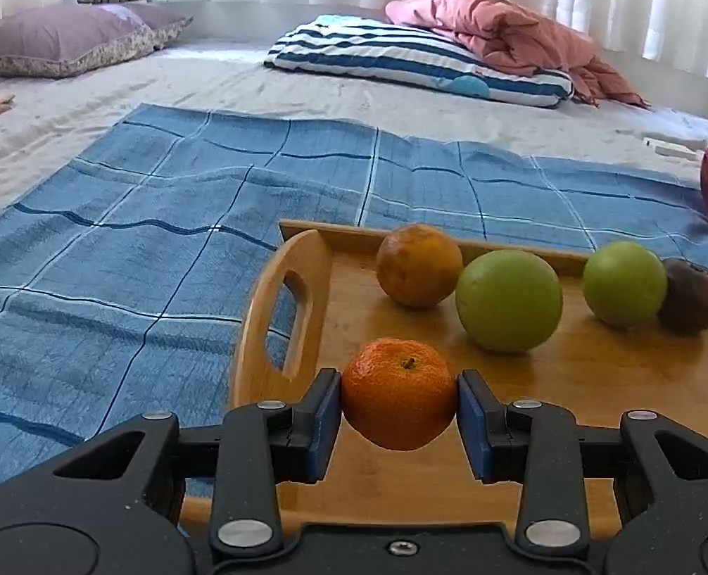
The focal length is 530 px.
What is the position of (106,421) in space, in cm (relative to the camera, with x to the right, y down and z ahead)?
(-12.2, 6.6, 23.1)

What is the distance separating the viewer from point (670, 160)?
0.832m

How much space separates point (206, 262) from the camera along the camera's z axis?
1.160 ft

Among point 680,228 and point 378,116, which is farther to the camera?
point 378,116

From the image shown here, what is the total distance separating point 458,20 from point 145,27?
0.857 metres

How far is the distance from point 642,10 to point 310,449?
1.869m

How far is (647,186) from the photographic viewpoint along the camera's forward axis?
1.981ft

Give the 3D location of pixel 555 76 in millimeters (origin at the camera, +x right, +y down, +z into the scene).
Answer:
(448, -474, 1053)

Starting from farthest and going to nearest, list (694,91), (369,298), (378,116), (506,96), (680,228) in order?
1. (694,91)
2. (506,96)
3. (378,116)
4. (680,228)
5. (369,298)

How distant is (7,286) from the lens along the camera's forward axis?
11.92 inches

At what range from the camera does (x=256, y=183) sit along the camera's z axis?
0.448m

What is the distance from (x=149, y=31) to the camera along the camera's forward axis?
4.169 ft

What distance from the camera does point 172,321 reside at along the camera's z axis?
29.6 centimetres

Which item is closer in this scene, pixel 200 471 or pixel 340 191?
pixel 200 471

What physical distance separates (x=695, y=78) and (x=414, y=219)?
168.4 cm

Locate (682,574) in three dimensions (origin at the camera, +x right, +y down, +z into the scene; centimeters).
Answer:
(3.8, 3.5, 4.6)

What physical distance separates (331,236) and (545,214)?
24.1 centimetres

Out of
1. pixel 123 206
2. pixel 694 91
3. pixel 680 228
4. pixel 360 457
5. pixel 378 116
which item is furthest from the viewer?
pixel 694 91

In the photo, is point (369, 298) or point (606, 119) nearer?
point (369, 298)

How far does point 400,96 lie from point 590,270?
28.95 inches

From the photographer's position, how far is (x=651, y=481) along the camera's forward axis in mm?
68

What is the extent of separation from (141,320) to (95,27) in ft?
3.810

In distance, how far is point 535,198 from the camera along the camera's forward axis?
52.9 centimetres
